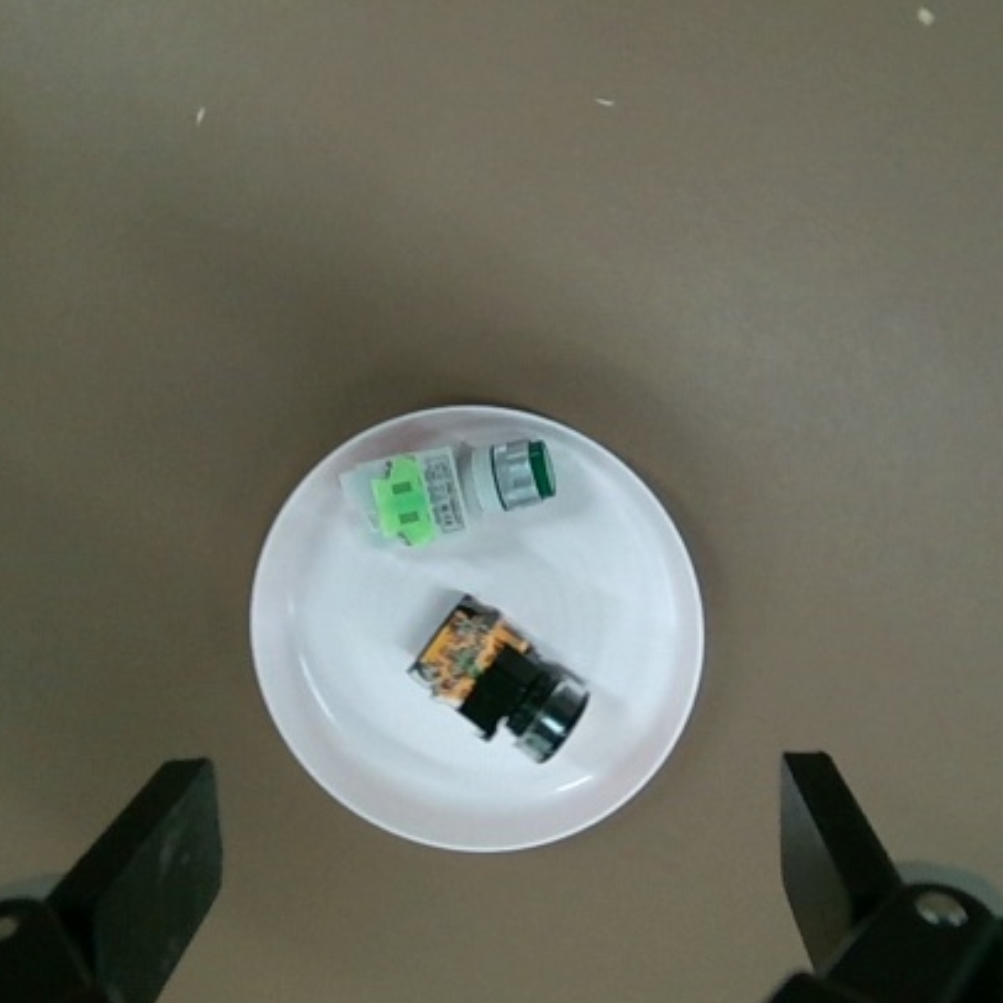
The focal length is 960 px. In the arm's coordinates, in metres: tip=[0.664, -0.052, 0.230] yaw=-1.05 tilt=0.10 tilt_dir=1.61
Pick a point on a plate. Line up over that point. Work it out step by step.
Plate: pixel (586, 569)
Spot straight below the gripper: (579, 529)
Error right in the image: about 0.003 m
Error up in the image: about -0.017 m
Image right, in the arm's axes = (cos(yaw), sin(yaw)) = (cos(-1.05), sin(-1.05)) = (0.498, -0.867)
Image up, in the arm's axes = (-sin(yaw), cos(yaw)) = (0.867, 0.498)
Move = error right * image right + error up * image up = 0.003 * (0.498, -0.867) + (-0.017) * (0.867, 0.498) = (-0.013, -0.011) m
Target = tip + move = (0.664, -0.052) + (-0.013, -0.011) = (0.651, -0.063) m
Length of the move = sqrt((-0.013)^2 + (-0.011)^2) = 0.017 m
Lined up before moving (within 0.02 m)? 0.017 < 0.02, so yes
